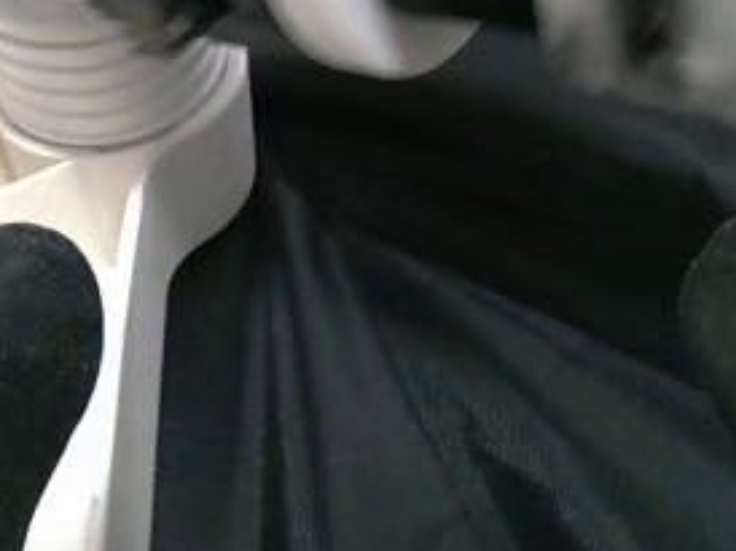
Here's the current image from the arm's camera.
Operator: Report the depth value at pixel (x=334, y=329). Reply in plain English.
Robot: Pixel (x=334, y=329) has a depth from the camera of 18.7 cm.
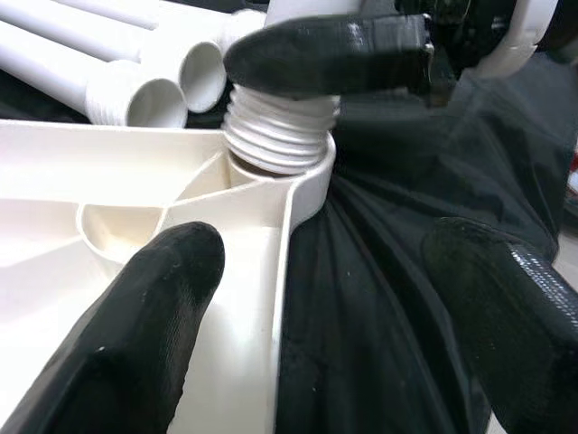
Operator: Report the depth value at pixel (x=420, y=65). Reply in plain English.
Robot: Pixel (x=420, y=65) has a depth from the camera of 13.2 cm.
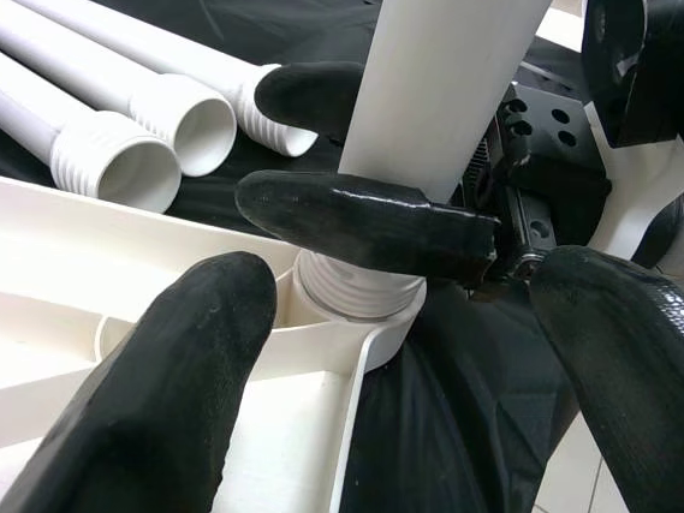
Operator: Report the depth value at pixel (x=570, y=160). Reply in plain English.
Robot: Pixel (x=570, y=160) has a depth from the camera of 13.4 cm.
